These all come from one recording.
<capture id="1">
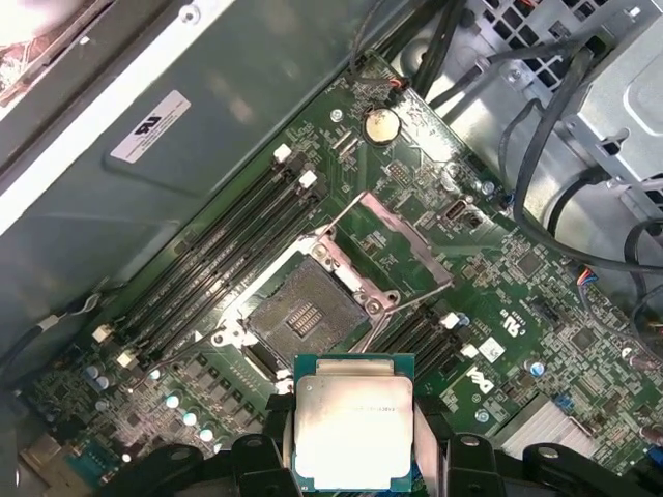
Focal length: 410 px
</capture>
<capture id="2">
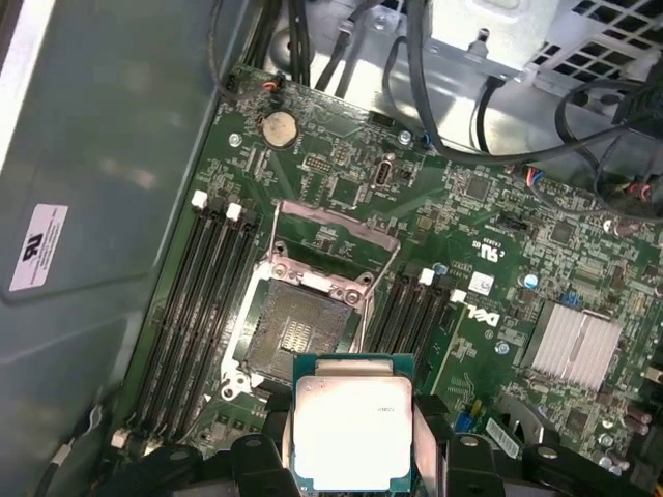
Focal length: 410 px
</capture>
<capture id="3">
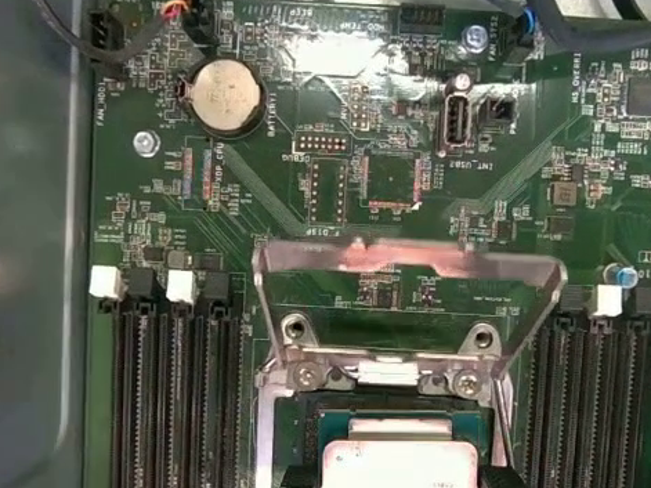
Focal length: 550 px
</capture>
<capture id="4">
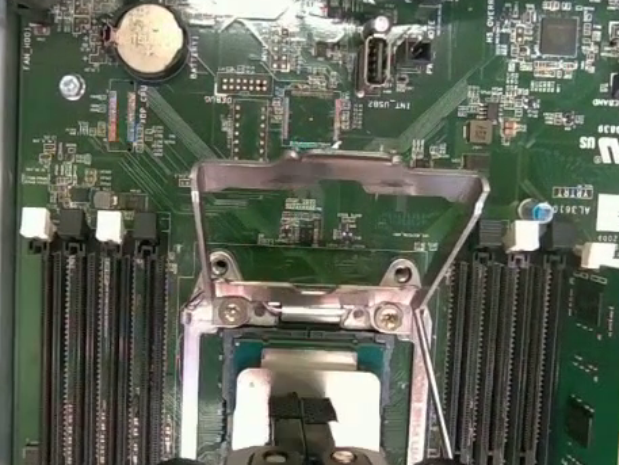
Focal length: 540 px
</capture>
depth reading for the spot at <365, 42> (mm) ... 149
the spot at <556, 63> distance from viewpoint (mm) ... 168
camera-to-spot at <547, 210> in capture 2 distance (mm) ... 249
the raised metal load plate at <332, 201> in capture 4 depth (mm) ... 166
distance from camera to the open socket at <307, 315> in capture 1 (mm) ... 250
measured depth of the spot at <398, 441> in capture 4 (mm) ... 172
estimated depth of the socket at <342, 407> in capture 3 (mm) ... 149
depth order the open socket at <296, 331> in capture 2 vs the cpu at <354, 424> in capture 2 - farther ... open socket
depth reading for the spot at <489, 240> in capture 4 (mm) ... 153
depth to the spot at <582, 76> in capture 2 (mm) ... 245
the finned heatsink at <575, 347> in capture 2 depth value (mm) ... 240
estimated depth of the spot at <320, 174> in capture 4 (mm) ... 162
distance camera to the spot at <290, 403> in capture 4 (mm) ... 153
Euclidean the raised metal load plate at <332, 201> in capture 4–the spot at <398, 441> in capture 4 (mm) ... 78
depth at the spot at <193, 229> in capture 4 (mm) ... 163
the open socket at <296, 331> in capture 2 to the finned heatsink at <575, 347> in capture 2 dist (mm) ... 167
